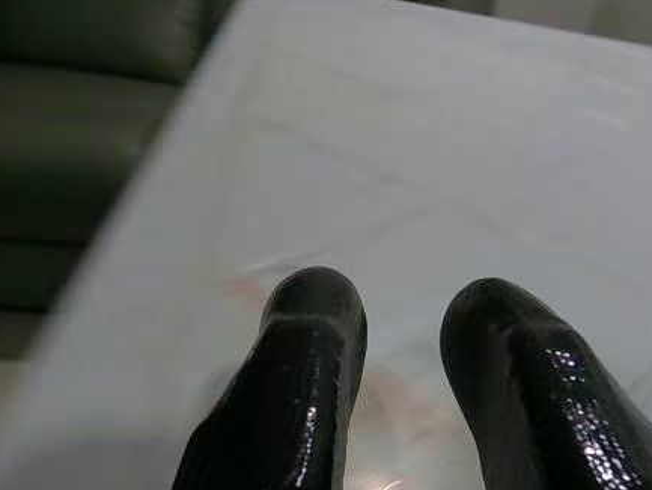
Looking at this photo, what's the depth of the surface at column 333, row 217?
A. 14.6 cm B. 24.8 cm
B.
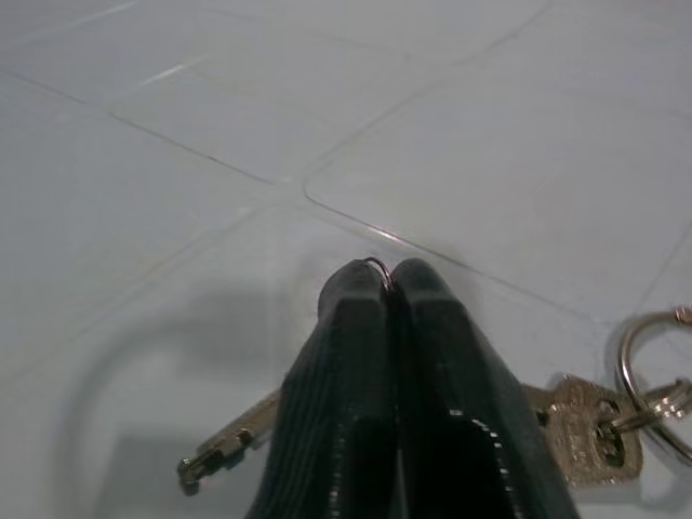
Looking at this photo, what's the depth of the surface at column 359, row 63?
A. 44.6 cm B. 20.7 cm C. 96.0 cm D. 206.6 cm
B.
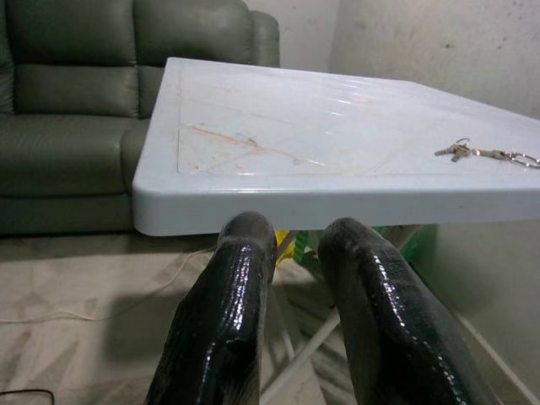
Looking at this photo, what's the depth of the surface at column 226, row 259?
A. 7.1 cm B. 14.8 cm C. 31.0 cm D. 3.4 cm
A.
